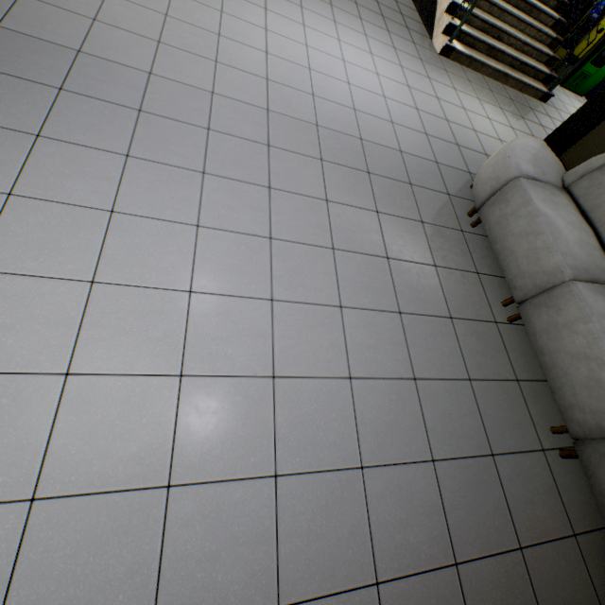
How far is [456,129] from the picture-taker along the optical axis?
161 inches

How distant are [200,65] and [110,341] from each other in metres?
2.70

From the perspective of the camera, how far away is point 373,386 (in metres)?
1.95

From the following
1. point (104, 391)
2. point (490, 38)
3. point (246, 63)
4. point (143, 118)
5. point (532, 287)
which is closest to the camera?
point (104, 391)

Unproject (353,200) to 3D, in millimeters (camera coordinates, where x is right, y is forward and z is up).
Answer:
(450, 2693, 905)

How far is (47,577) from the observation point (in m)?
1.13

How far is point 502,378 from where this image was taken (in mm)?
2369

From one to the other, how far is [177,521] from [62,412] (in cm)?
70

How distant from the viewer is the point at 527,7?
18.3 feet

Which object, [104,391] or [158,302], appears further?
[158,302]

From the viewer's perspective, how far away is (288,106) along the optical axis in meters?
2.99

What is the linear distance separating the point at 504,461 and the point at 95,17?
4.74 meters

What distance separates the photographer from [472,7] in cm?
466

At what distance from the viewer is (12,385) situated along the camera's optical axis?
1341mm

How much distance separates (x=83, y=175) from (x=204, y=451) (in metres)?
1.82

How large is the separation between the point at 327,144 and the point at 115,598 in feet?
11.0

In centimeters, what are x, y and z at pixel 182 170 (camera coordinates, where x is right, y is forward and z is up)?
(-87, 219, 95)

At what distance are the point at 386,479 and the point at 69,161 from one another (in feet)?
8.96

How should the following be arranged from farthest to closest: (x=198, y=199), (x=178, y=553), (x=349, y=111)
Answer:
(x=349, y=111), (x=198, y=199), (x=178, y=553)

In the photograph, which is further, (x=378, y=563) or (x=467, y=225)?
(x=467, y=225)

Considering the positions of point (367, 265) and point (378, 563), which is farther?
point (367, 265)

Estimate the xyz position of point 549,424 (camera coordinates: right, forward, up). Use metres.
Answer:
(1.90, 2.33, -0.94)

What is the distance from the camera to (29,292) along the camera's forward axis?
4.99 ft
